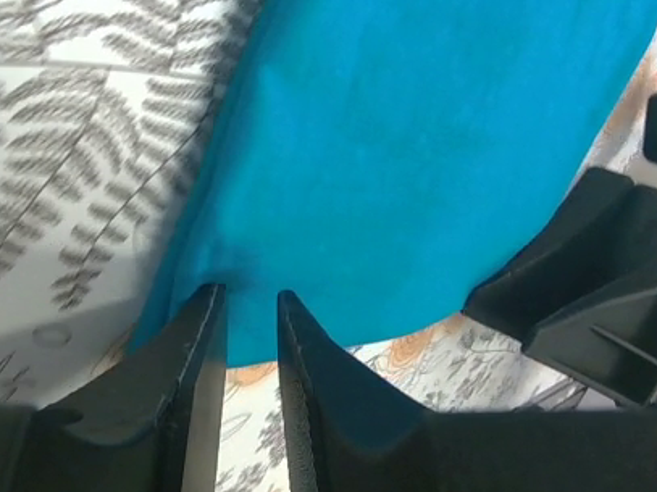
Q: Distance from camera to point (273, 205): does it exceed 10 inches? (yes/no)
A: no
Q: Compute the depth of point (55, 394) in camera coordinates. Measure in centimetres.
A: 13.0 centimetres
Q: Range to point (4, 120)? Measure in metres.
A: 0.093 metres
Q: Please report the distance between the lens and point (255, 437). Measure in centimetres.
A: 21.0 centimetres
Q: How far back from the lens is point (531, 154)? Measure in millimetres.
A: 244 millimetres
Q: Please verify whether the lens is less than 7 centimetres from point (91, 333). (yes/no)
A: no
